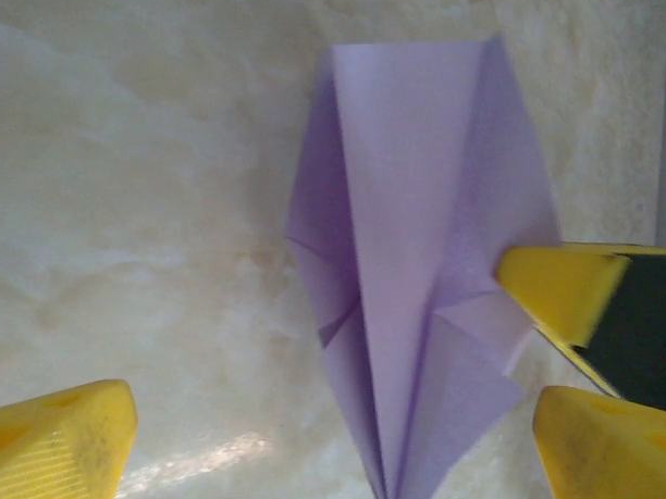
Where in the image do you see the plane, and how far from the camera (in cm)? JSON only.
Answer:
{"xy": [415, 257], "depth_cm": 15.4}

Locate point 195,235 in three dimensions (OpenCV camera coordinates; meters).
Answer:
(-0.051, -0.005, 0.157)

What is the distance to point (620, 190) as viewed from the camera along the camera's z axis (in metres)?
0.488

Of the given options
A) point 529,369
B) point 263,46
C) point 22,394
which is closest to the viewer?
point 22,394

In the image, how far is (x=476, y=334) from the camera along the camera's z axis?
0.158 meters

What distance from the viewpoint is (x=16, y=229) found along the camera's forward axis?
0.121 metres

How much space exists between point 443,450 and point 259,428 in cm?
7.6

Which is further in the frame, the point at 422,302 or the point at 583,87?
the point at 583,87

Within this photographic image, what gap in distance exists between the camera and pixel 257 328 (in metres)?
0.176

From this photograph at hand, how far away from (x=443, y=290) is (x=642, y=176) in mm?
534

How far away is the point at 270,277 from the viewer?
17.9 centimetres

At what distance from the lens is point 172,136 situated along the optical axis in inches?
5.90

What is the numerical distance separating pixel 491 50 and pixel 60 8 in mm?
145

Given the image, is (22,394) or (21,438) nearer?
(21,438)

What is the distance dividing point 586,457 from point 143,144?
0.148m

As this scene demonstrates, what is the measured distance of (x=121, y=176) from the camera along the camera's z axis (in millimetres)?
139

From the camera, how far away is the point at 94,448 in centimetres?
7.9

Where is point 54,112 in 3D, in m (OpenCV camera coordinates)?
(-0.083, -0.041, 0.126)
